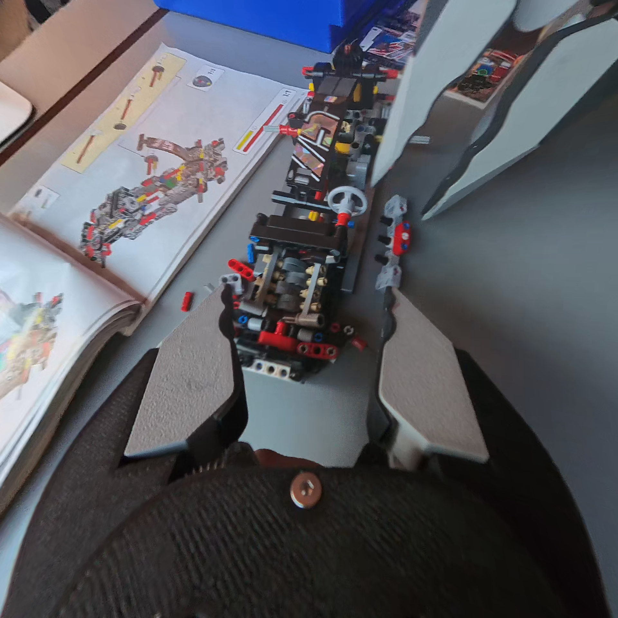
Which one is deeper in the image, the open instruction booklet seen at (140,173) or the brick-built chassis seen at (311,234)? Between the brick-built chassis seen at (311,234) and the open instruction booklet seen at (140,173), the object deeper in the scene is the open instruction booklet.
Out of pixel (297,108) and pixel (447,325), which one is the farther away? Given pixel (297,108) and pixel (447,325), the farther one from the lens is pixel (297,108).
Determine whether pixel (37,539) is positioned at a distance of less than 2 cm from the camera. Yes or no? No.
